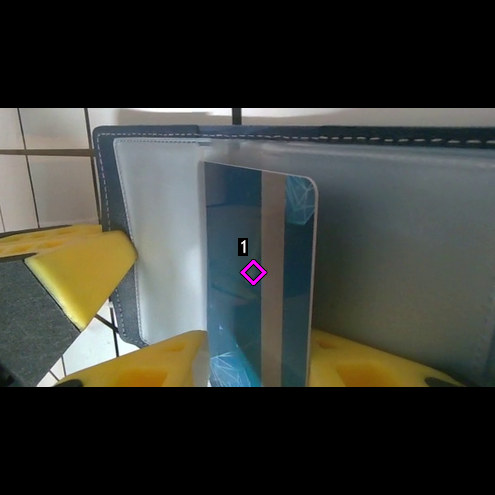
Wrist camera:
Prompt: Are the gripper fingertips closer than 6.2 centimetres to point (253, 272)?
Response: Yes.

